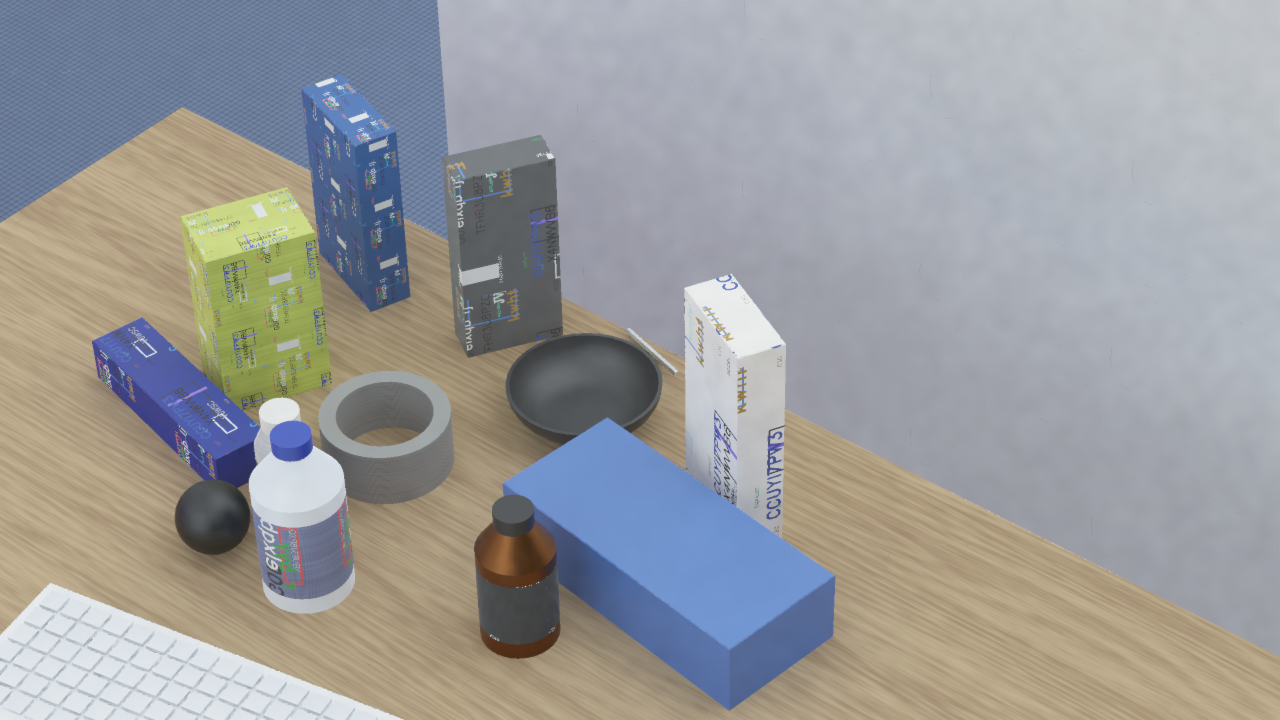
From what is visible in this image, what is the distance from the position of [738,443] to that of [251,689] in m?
0.392

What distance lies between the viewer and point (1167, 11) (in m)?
2.307

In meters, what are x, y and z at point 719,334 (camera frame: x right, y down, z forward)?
(0.057, -0.018, 2.071)

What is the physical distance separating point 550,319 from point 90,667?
1.644 ft

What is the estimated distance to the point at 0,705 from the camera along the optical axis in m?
2.051

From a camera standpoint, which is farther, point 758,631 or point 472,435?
point 472,435

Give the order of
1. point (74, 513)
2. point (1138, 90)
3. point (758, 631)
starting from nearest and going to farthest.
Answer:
point (758, 631) → point (74, 513) → point (1138, 90)

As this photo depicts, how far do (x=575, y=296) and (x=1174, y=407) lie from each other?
72.5 cm

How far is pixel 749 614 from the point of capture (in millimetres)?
2040

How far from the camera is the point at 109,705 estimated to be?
80.55 inches

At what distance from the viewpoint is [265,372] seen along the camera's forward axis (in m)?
2.298

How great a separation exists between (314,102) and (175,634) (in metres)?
0.479

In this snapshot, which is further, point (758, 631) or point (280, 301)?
point (280, 301)

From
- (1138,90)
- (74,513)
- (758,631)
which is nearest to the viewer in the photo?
(758,631)

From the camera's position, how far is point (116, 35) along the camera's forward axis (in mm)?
3937

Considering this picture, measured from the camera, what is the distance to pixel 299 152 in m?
3.722

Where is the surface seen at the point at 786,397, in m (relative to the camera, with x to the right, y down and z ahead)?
(0.146, 0.037, 2.873)

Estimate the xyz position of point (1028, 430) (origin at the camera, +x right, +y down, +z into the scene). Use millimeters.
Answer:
(359, 65, 2670)

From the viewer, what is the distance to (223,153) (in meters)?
2.582

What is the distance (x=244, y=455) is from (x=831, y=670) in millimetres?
490

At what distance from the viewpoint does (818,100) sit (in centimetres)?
262.0

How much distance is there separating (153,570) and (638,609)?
0.377m
